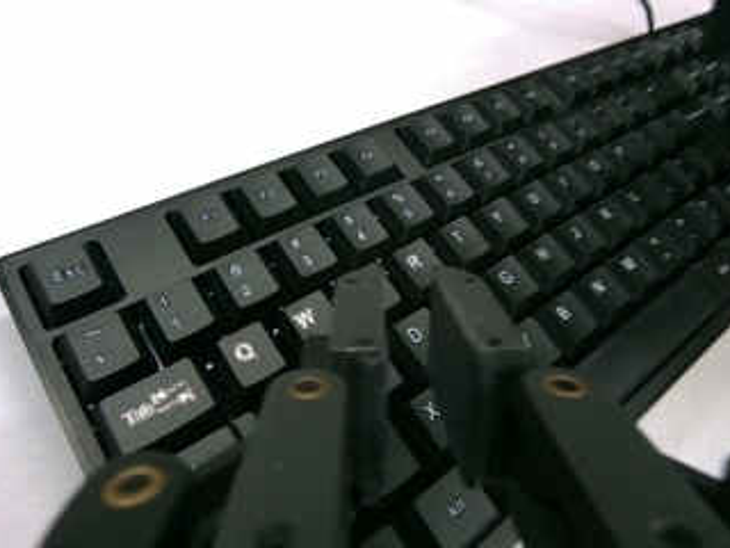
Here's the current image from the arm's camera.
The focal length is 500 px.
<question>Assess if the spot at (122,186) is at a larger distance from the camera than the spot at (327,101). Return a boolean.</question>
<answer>False</answer>
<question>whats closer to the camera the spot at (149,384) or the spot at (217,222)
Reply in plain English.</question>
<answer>That would be the spot at (149,384).</answer>
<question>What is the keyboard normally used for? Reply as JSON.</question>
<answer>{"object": "keyboard", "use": "typing text and commands into a computer"}</answer>
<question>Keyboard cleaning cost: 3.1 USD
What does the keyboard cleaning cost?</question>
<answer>3.1 USD</answer>
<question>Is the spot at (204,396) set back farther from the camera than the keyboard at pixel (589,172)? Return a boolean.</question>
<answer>False</answer>
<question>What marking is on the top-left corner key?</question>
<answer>It is marked "Esc" in light lettering.</answer>
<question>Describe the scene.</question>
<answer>A black computer keyboard lies at an angle on a white surface. The dark jaws of a gripper reach in from the bottom of the view, over the keys. The background is bright and mostly empty.</answer>
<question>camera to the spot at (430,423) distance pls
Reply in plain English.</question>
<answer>Somewhere near 4.9 inches.</answer>
